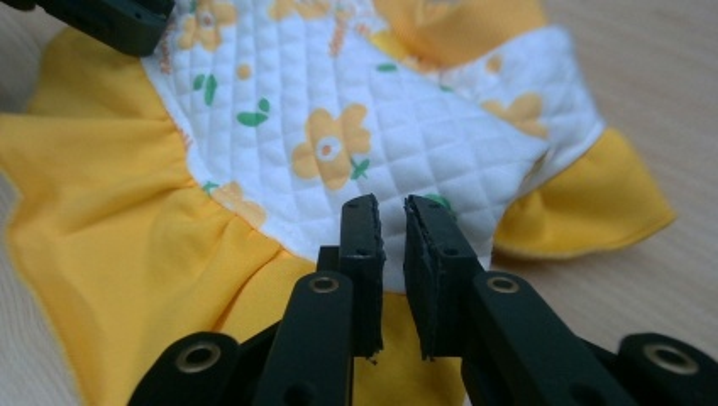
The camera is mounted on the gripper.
(1) Guess how far the spot at (444,70) is from the lens. Report lengths in centimetres.
Solution: roughly 14.7 cm
(2) Who's farther from the camera here, the spot at (549,171) or the spot at (715,225)?
Solution: the spot at (715,225)
(3) Quick one: depth of the spot at (307,110) (centimetres)?
Solution: roughly 12.0 cm
(4) So how far is the spot at (63,285) from the spot at (700,161) (centimetres)?
Solution: roughly 23.9 cm
(5) The spot at (700,161) is how far from the camera (centimetres)?
Solution: roughly 14.9 cm
(6) So how far is the spot at (198,237) from the spot at (549,171) (centimetres)?
Solution: roughly 10.5 cm
